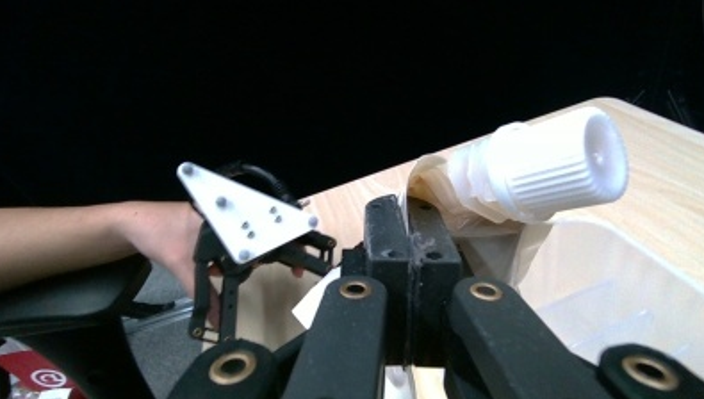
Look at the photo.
Operator: Is the surface at (x=496, y=48) more in the foreground than the tub at (x=606, y=278)? (Y/N)
Robot: N.
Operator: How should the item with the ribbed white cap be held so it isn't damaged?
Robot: Gently, without squeezing too hard.
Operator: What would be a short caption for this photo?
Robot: Robot gripper holding a white-capped item
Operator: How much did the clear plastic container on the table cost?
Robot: Can't tell from the photo.
